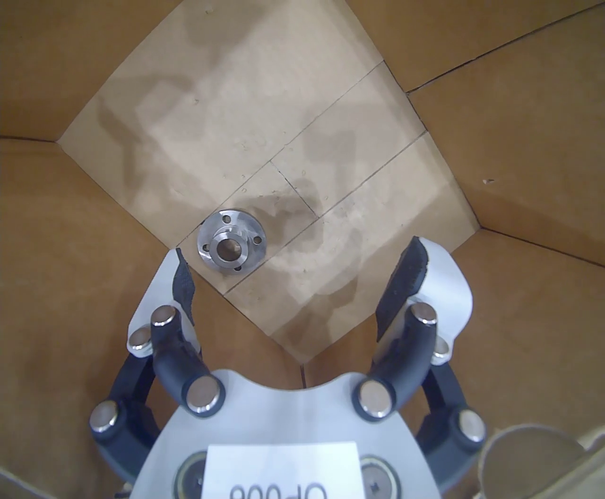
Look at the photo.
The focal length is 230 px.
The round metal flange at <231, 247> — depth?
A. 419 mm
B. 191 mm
B
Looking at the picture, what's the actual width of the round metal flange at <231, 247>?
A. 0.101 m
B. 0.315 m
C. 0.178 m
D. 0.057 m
D
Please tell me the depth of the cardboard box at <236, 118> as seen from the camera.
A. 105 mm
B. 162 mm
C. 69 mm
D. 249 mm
B
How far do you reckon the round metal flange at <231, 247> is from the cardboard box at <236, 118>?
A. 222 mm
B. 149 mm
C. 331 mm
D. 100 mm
D
